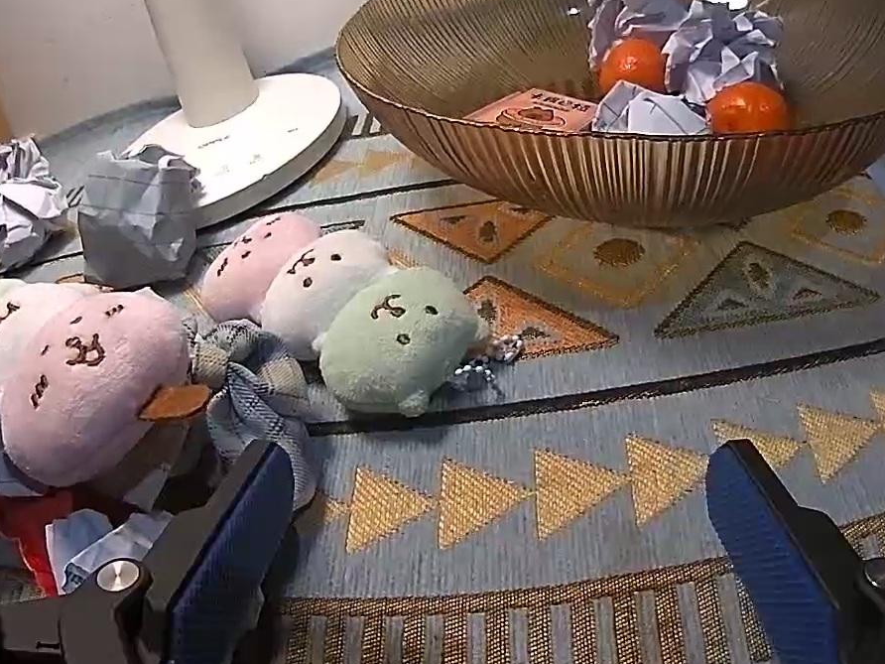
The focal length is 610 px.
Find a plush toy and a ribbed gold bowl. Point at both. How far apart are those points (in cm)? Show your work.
Plush toy: at (408, 331), depth ~ 17.7 cm
Ribbed gold bowl: at (474, 30), depth ~ 33.2 cm
Offset in the image plane ~ 16.0 cm
Depth offset = 33.2 - 17.7 = 15.5 cm
Distance = sqrt(offset in the image plane**2 + depth offset**2) = sqrt(16.0**2 + 15.5**2) = 22.3 cm
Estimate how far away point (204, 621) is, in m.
0.069
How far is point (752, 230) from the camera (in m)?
0.228
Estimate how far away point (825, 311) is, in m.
0.192
